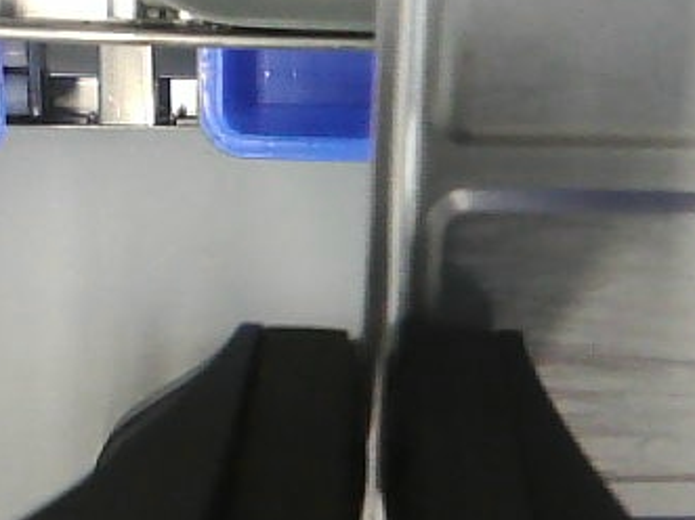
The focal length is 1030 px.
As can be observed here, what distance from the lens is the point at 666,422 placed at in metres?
0.141

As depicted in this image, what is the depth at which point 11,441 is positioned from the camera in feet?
3.198

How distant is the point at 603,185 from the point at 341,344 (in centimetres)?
3.9

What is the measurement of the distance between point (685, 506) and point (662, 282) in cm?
3.4

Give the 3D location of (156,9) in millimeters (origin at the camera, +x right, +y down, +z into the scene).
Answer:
(-50, -66, 268)

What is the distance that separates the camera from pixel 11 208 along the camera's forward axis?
3.101 ft

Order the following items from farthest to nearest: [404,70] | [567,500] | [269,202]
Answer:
[269,202] → [404,70] → [567,500]

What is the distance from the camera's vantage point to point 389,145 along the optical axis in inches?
4.88

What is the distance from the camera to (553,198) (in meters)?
0.127

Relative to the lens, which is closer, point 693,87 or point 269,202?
point 693,87

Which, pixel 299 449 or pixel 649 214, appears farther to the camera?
pixel 649 214

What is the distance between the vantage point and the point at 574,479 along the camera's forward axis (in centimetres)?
9.0

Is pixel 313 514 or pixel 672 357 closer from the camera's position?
pixel 313 514

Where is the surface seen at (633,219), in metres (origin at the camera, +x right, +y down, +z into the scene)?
(0.036, -0.005, 0.129)

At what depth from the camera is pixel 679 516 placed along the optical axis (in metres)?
0.147

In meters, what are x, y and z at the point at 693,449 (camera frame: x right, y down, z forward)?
(0.047, 0.026, 0.143)

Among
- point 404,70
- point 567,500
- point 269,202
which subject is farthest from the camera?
point 269,202

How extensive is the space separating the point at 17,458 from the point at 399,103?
3.052 feet

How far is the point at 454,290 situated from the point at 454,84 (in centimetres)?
2.6

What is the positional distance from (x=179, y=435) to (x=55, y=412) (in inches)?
36.46

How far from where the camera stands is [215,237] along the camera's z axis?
0.958m

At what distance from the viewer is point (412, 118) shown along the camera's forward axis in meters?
0.122
